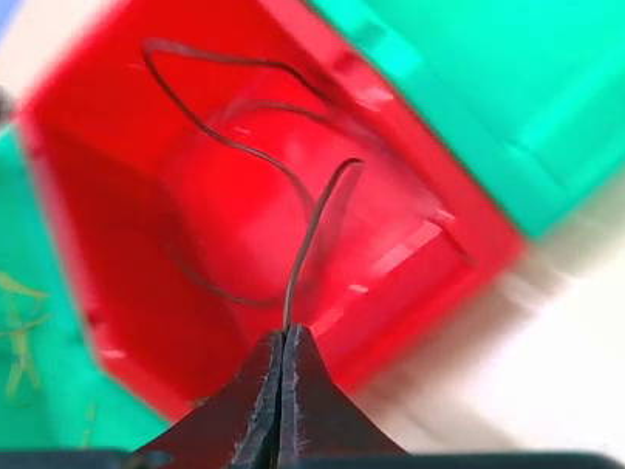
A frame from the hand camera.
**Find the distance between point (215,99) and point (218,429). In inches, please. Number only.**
9.0

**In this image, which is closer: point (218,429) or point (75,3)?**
point (218,429)

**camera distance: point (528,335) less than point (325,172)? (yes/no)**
Yes.

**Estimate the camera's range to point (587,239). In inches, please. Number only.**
7.8

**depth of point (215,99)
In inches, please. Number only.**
11.5

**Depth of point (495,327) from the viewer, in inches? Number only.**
8.1

